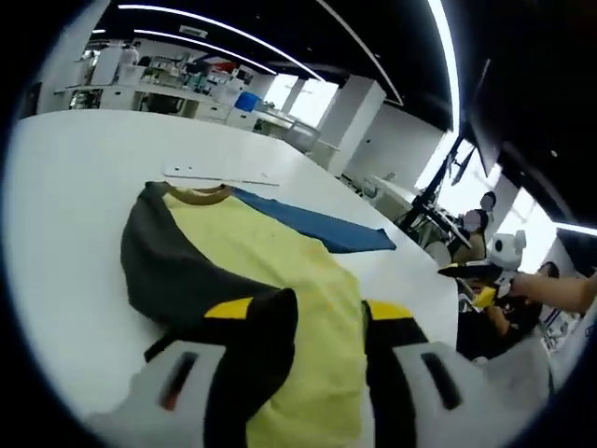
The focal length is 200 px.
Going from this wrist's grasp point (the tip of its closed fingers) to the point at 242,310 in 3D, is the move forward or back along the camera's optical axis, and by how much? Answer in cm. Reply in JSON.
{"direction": "back", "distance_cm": 3.1}

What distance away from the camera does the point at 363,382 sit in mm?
144

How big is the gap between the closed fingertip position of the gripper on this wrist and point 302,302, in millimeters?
100

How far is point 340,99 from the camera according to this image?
4086mm

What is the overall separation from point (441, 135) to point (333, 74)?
11.418 ft

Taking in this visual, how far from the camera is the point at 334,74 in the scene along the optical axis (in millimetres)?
4547

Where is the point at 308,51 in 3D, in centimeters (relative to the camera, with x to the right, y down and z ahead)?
(1.6, -432.3, 373.0)

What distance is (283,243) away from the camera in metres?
0.296

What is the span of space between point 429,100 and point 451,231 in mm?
4204

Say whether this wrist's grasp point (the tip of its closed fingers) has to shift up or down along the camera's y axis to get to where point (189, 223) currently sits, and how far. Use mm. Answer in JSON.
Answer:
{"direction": "up", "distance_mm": 44}

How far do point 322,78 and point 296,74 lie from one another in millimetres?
1204

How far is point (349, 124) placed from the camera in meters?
3.984

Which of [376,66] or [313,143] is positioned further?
[376,66]

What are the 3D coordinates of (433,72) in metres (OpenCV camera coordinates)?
(2.170, -2.531, 2.144)

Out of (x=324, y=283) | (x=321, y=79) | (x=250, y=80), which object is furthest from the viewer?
(x=321, y=79)

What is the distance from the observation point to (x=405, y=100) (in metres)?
3.915

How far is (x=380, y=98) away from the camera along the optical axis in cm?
395.4

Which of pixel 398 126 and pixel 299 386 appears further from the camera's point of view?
pixel 398 126

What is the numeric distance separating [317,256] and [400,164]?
16.890ft

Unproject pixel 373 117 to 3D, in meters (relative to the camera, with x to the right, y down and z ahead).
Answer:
(1.647, -2.541, 4.257)

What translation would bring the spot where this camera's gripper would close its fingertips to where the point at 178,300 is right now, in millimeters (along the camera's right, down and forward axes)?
(-106, 18, 5)

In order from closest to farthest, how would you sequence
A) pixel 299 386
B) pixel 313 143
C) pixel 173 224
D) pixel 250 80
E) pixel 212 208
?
1. pixel 299 386
2. pixel 173 224
3. pixel 212 208
4. pixel 313 143
5. pixel 250 80

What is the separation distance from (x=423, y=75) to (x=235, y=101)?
10.785 feet

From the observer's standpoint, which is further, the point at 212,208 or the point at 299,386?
the point at 212,208

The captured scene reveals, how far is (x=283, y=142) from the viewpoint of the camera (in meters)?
1.099

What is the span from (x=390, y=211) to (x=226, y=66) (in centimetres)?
678.8

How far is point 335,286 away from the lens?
257 millimetres
